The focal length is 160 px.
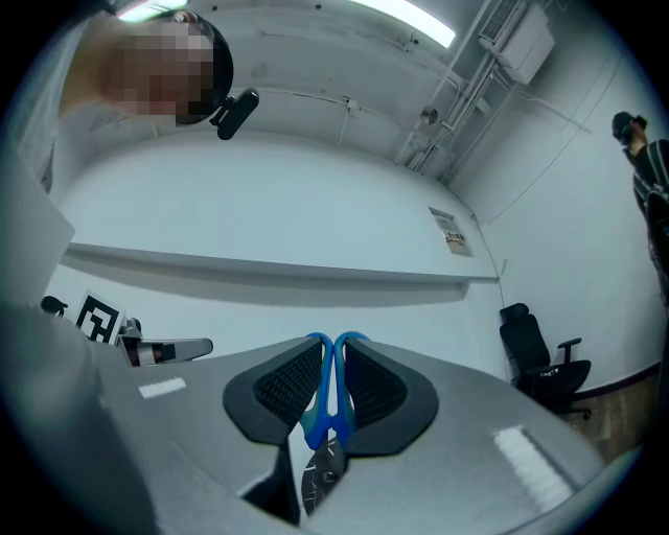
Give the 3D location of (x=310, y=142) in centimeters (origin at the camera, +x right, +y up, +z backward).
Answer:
(-25.6, 126.0, -141.5)

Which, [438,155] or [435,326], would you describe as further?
[438,155]

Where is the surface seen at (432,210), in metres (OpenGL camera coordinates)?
(0.978, 0.525, -1.409)

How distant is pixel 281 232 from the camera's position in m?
0.771

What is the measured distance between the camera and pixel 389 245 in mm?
940

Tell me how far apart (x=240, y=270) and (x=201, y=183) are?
0.685 metres

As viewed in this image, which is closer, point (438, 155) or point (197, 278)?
point (197, 278)

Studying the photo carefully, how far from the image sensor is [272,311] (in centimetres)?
73.4

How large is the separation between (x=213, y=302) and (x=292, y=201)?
0.710 m

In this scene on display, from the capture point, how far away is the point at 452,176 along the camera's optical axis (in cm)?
183.0

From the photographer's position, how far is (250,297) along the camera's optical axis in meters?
0.736

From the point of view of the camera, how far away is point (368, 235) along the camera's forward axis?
3.046ft

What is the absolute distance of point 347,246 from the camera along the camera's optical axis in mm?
843

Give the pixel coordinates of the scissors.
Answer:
(325, 412)

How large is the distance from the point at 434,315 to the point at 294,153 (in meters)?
1.731

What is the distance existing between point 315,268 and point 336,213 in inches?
15.55

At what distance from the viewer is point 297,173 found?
105.5 centimetres

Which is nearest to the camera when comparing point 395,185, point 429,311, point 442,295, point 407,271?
point 407,271
